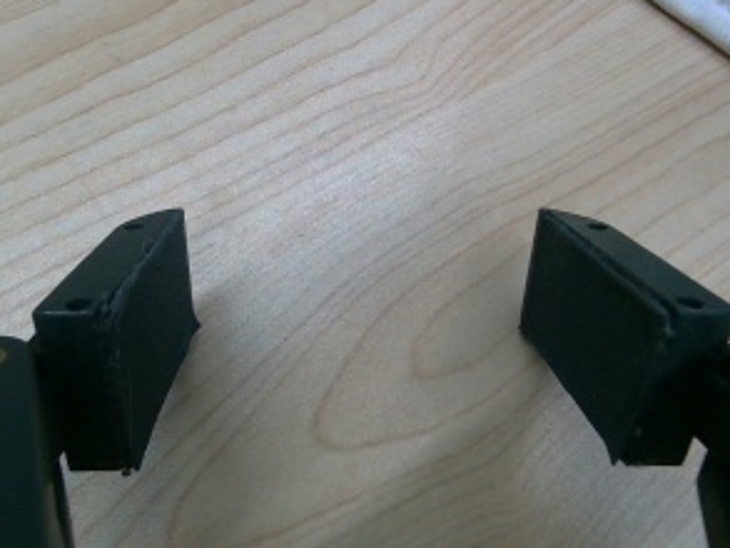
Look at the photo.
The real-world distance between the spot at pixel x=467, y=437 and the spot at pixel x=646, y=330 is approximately 4.2 centimetres.
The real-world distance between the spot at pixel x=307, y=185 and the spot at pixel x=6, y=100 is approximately 7.8 centimetres.
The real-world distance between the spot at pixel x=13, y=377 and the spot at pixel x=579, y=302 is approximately 7.9 centimetres.
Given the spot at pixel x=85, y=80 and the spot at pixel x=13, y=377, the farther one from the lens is the spot at pixel x=85, y=80.
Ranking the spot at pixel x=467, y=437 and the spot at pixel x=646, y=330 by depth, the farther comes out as the spot at pixel x=467, y=437.
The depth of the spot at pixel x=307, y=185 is 12.2 centimetres.
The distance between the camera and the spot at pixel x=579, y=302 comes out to 8.5 centimetres.
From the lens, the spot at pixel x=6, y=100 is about 12.5 centimetres away.
